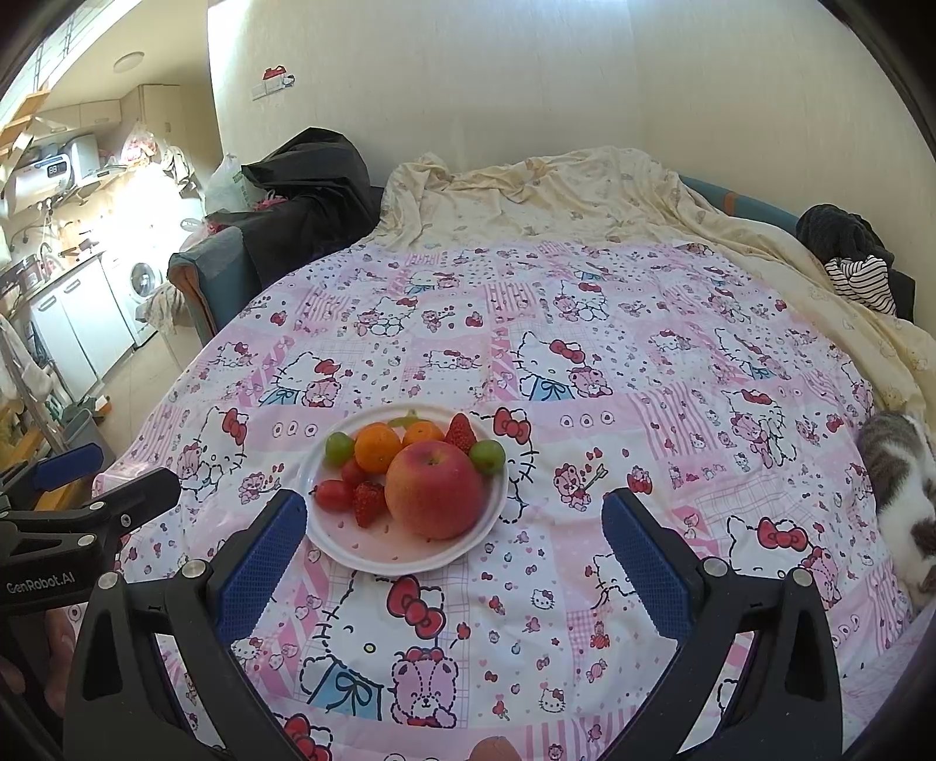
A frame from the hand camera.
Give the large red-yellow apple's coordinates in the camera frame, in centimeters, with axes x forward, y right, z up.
(26.4, -1.5, -7.6)
